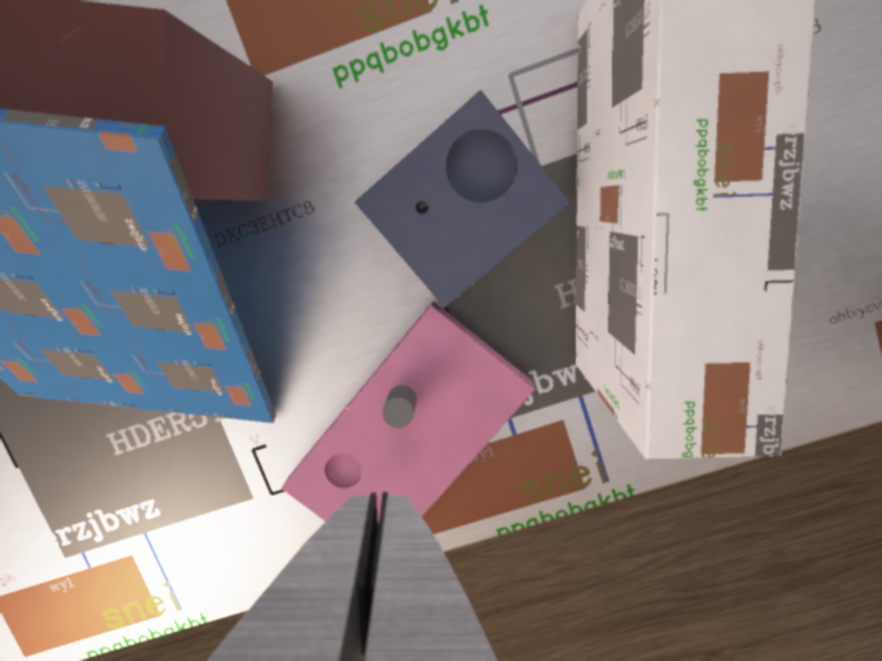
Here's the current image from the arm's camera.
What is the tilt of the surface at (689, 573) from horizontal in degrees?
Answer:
About 90 deg
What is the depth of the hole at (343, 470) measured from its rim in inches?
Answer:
About 0.2 in
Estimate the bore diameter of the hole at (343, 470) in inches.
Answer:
About 0.9 in
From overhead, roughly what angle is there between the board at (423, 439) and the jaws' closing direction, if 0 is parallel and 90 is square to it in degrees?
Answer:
About 51 deg
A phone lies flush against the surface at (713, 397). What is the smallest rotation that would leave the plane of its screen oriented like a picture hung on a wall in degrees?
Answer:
About 90 deg
